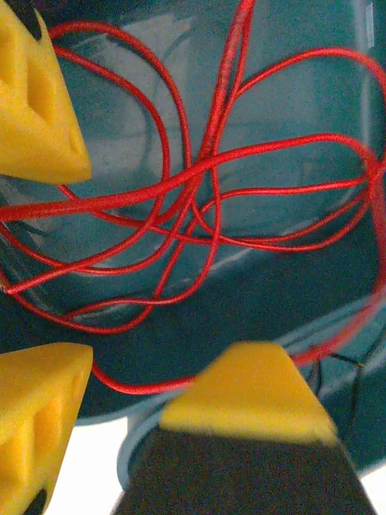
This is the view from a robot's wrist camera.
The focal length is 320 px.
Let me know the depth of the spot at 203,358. Approximately 6.2 inches
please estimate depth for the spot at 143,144 Approximately 6.1 inches
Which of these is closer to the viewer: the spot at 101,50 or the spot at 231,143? The spot at 101,50
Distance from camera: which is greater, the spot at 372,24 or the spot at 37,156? The spot at 372,24
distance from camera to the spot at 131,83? Approximately 5.5 inches
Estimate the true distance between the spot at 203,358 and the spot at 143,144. Approximately 4.3 inches
